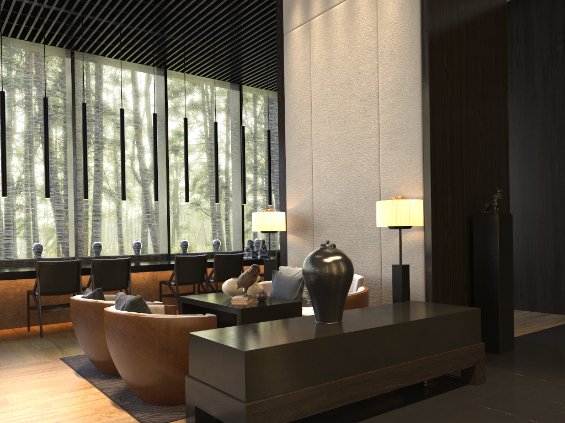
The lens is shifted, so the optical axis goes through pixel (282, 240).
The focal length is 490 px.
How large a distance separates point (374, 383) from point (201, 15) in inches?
216

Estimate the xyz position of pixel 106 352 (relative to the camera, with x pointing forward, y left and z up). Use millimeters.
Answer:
(3626, 1305, -836)

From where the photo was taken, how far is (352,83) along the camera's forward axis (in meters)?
4.80

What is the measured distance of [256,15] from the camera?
6.34 metres

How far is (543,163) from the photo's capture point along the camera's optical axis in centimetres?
627

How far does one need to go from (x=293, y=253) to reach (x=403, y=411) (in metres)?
2.94

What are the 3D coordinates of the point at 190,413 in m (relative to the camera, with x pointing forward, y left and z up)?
(2.65, 0.50, -0.94)

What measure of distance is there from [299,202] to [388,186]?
1292 millimetres

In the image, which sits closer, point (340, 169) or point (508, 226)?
point (508, 226)

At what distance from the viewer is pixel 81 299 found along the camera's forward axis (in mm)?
3676

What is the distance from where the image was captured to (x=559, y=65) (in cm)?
610

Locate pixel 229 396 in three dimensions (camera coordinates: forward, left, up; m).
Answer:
(2.33, 0.25, -0.75)

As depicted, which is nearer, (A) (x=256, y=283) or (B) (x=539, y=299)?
(A) (x=256, y=283)

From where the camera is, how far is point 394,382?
9.23 ft

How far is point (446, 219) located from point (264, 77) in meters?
5.70

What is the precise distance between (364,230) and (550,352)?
1913 mm

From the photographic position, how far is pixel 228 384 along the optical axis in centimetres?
235

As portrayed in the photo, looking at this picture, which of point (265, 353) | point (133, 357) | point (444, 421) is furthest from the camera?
point (133, 357)

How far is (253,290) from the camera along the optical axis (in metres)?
3.97

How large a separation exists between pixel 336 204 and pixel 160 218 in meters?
4.21

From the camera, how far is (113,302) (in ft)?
11.8

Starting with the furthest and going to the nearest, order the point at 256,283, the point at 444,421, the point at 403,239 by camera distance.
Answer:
the point at 403,239, the point at 256,283, the point at 444,421

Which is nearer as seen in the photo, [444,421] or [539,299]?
[444,421]
